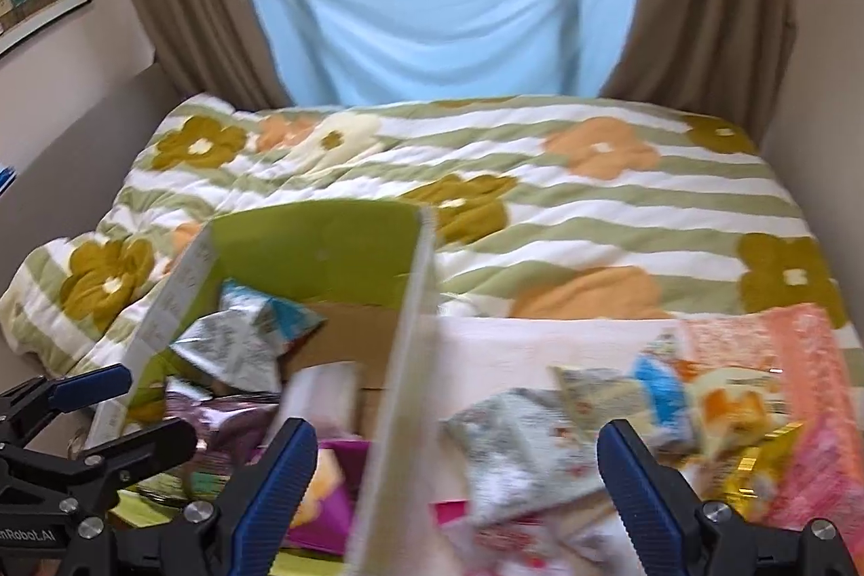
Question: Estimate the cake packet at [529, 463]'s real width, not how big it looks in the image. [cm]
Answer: 8.0 centimetres

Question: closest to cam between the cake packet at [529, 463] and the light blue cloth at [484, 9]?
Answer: The cake packet

